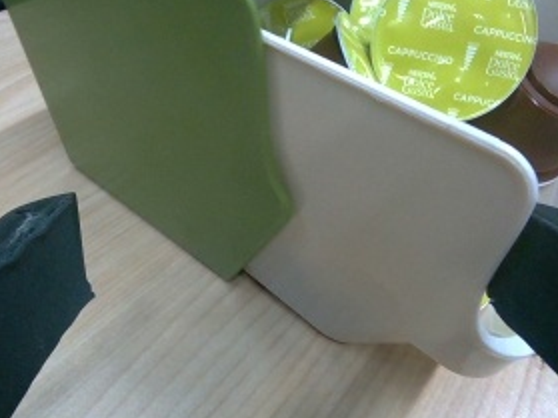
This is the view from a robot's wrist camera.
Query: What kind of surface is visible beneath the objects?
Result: The surface is light-coloured with a wood-grain appearance.
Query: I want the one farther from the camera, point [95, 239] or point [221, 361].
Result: point [95, 239]
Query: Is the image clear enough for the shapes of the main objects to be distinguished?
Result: Yes, the image is somewhat soft, but the outlines of the main objects are clearly distinguishable.
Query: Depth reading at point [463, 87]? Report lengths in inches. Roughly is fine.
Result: 5
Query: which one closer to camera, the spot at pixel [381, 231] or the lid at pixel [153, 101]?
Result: spot at pixel [381, 231]
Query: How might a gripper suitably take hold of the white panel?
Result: Grip it gently by its edges.
